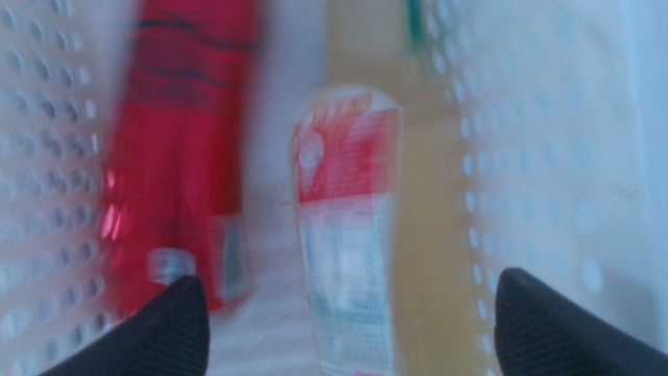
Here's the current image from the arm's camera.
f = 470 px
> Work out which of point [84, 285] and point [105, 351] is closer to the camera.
Point [105, 351].
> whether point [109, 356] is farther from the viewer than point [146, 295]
Nope.
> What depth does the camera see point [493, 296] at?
About 0.236 metres.
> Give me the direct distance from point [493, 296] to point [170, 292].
About 0.176 metres.
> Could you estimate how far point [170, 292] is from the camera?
About 0.105 metres.
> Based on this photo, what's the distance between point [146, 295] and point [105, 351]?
About 0.131 metres.
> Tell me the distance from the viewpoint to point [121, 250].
About 0.205 metres.
